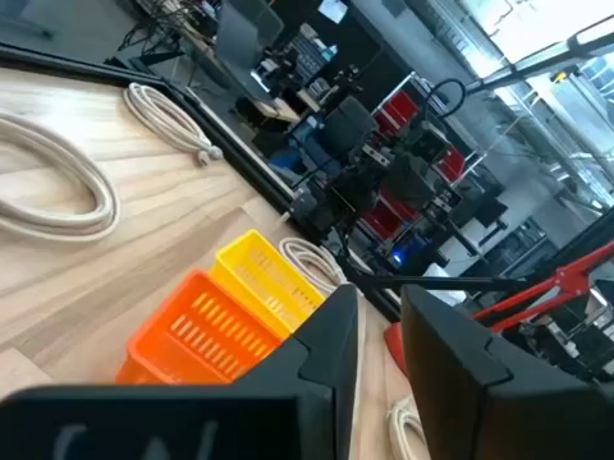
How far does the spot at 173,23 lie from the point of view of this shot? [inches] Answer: 82.9 inches from the camera.
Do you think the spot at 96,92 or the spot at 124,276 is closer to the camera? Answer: The spot at 124,276 sits closer.
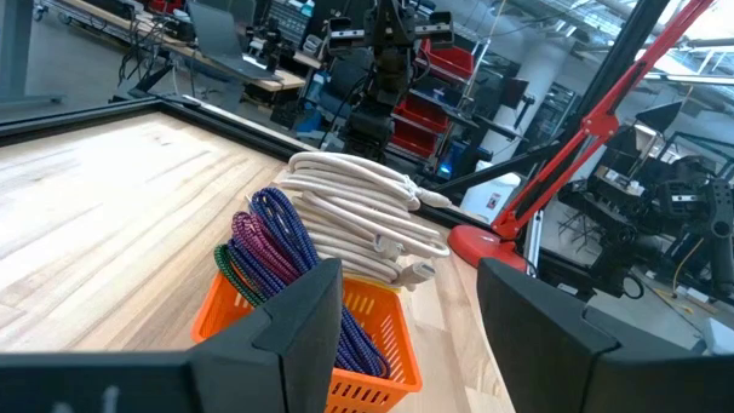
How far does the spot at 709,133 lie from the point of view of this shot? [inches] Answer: 161.6 inches from the camera.
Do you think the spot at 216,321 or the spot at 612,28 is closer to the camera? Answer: The spot at 216,321 sits closer.
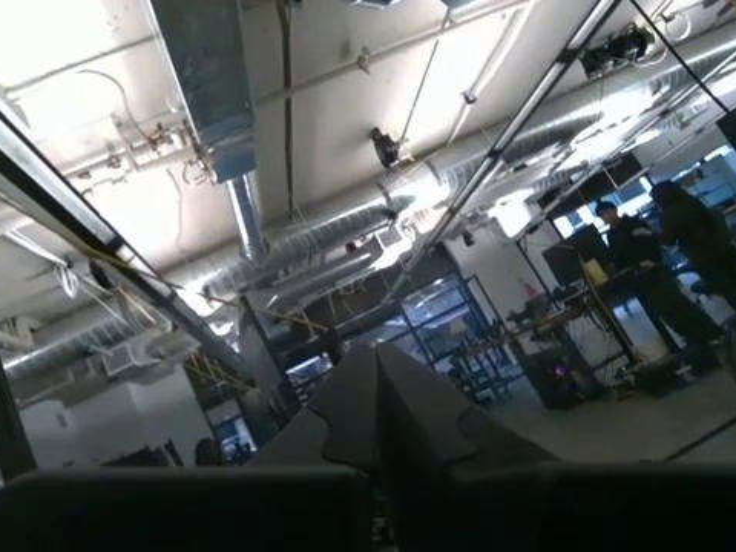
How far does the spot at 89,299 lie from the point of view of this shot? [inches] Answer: 156.1 inches from the camera.
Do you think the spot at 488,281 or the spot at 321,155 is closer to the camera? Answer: The spot at 321,155 sits closer.
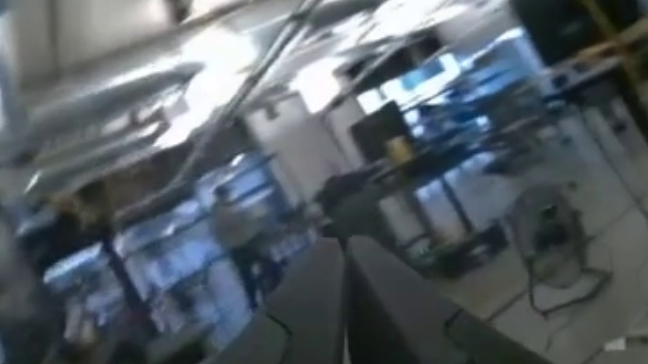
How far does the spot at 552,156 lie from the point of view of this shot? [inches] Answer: 175.9 inches from the camera.
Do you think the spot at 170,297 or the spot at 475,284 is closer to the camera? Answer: The spot at 475,284 sits closer.
